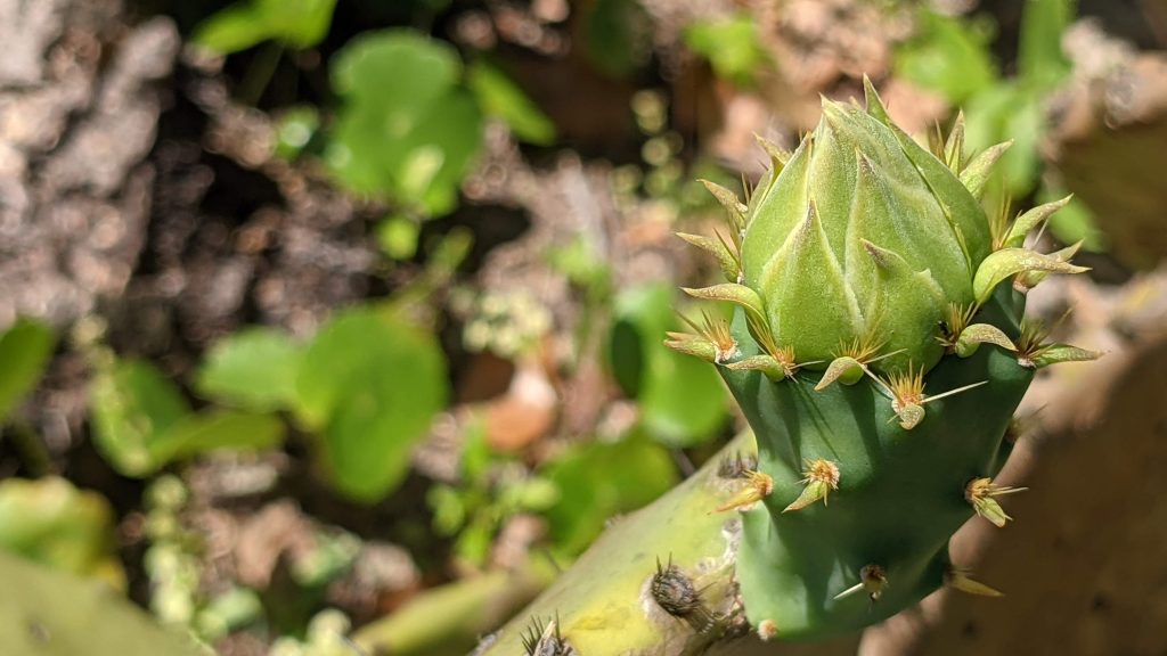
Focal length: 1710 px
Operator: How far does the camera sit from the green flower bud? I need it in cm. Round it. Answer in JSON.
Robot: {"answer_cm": 20}
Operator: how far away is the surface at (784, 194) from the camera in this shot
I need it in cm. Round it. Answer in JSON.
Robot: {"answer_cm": 20}
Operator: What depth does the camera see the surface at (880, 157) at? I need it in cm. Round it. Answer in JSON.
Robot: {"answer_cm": 20}
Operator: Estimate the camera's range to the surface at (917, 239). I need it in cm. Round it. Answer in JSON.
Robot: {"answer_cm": 20}
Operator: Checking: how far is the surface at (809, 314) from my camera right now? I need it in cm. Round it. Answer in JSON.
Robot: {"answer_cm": 20}
